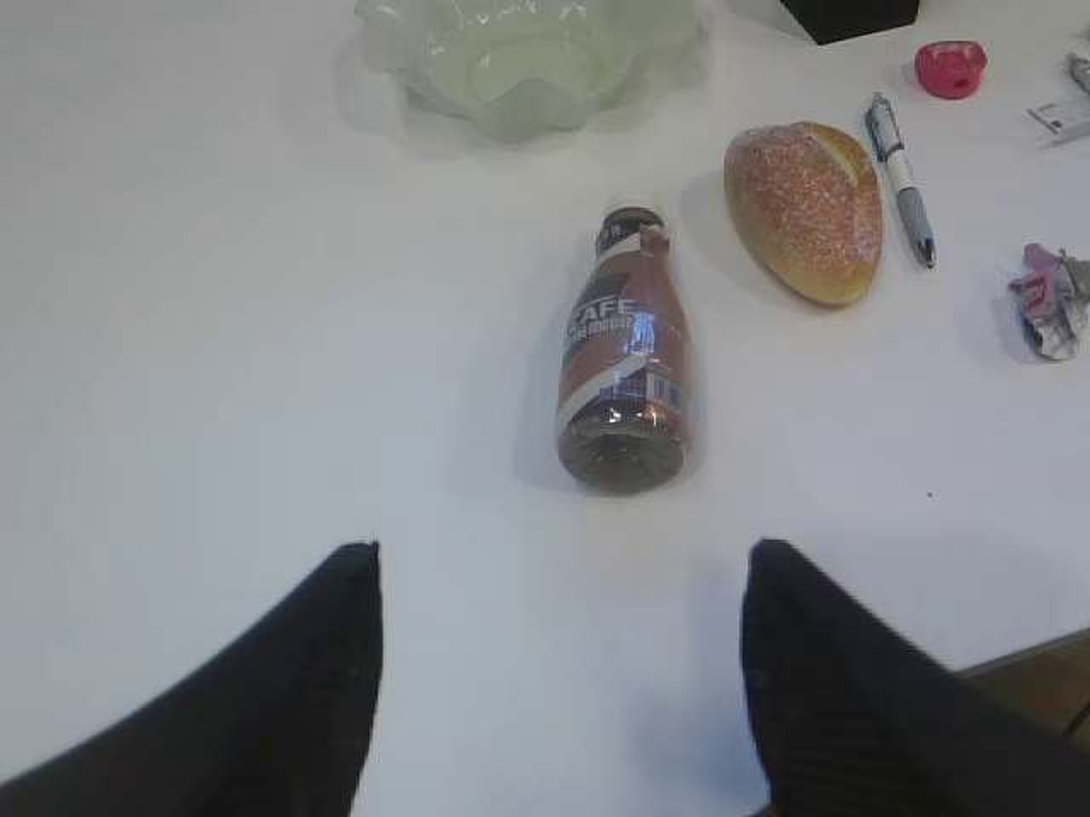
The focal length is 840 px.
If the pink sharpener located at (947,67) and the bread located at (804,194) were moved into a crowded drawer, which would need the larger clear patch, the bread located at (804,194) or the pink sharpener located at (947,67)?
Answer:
the bread
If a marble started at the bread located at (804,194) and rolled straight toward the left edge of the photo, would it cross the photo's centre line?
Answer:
yes
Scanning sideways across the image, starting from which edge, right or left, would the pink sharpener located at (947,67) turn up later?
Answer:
left
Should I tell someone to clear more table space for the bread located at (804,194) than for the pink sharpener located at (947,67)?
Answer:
yes
